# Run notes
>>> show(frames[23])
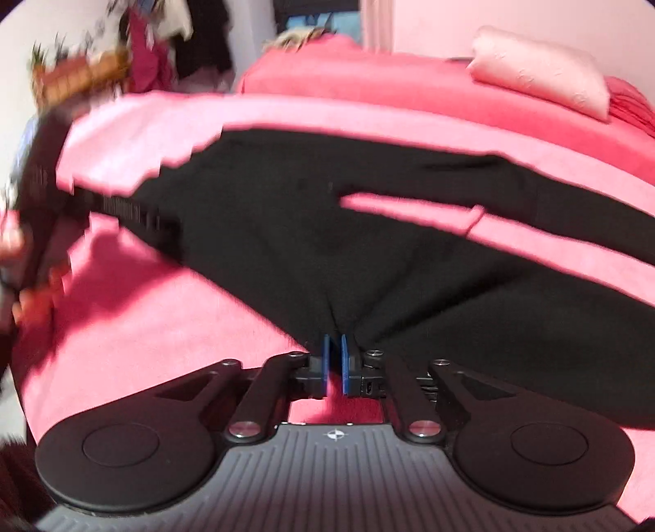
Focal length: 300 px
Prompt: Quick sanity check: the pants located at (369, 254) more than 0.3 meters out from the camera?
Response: Nope.

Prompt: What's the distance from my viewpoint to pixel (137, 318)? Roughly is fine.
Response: 0.22 meters.

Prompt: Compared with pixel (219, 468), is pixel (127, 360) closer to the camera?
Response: Nope.

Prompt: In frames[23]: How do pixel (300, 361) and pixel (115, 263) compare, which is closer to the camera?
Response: Pixel (300, 361).

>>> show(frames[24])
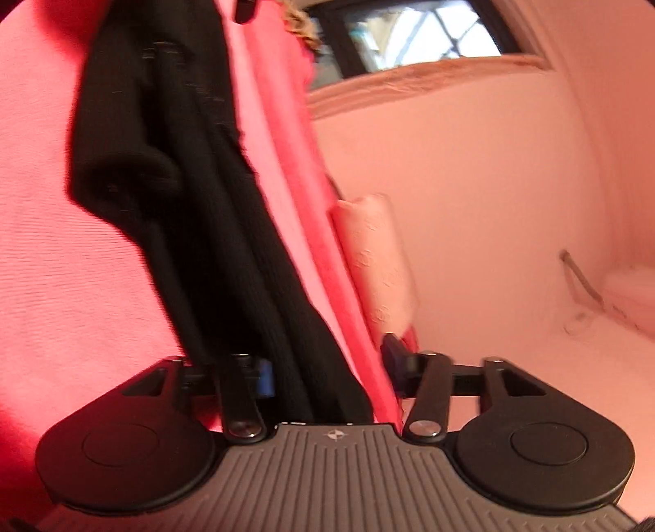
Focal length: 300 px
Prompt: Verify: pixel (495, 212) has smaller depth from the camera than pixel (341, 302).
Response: Nope.

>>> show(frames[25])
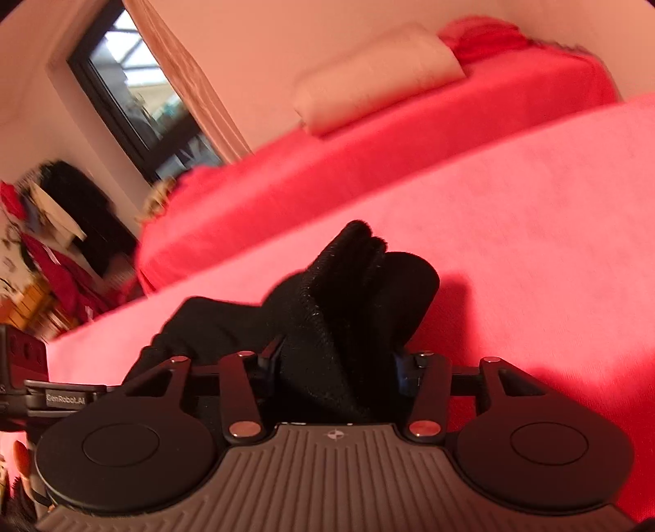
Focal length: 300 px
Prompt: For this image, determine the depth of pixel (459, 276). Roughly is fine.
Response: 0.21 meters.

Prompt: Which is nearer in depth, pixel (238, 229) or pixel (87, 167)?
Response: Pixel (238, 229).

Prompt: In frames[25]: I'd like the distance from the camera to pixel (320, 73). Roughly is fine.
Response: 0.78 meters.

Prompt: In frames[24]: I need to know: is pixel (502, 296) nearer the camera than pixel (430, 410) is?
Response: Nope.

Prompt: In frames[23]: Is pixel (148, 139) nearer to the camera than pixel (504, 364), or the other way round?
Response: Pixel (504, 364).

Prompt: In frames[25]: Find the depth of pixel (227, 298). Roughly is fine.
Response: 0.38 meters.

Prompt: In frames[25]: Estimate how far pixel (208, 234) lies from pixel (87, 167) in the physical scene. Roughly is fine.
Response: 1.56 meters.

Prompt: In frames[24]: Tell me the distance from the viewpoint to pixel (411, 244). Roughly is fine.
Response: 1.53 meters.

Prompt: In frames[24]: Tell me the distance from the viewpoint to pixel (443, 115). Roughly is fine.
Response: 1.42 meters.

